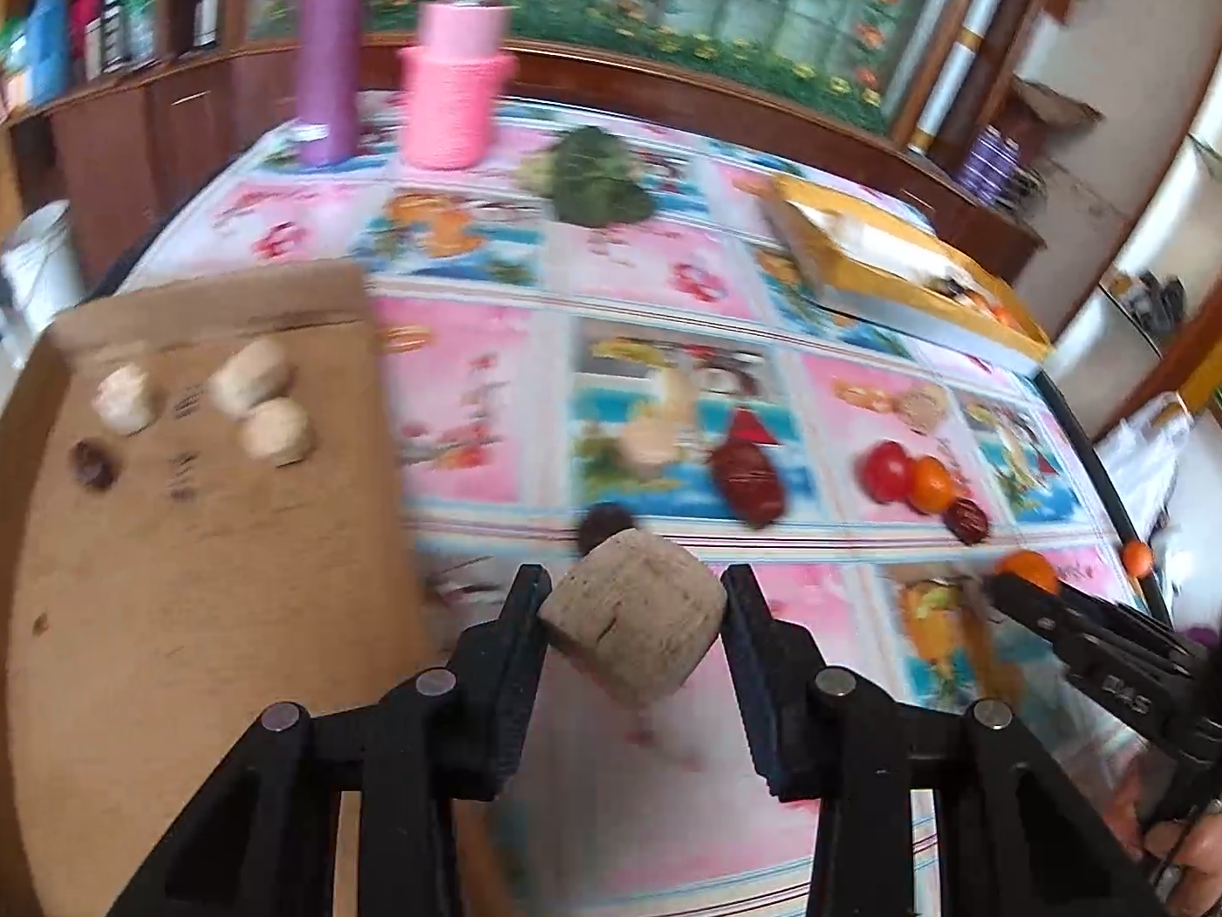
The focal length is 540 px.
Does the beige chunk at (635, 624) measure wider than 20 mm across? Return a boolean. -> True
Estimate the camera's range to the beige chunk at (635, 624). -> It's 3.9 in away.
